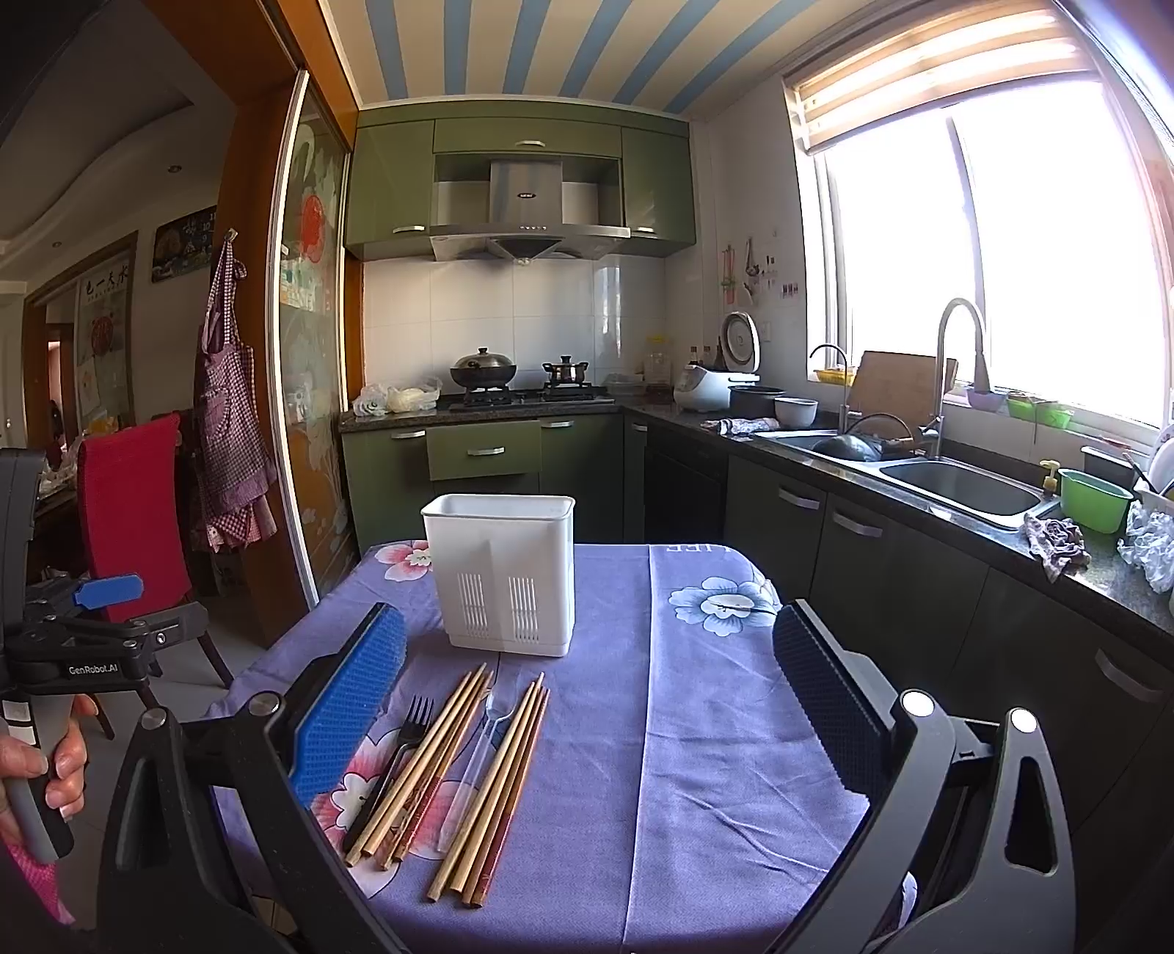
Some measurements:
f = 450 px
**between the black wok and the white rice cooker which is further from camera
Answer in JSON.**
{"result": "black wok"}

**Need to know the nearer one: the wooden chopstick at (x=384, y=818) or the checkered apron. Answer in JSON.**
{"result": "wooden chopstick"}

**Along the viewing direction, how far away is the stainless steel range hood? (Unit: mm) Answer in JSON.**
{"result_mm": 1910}

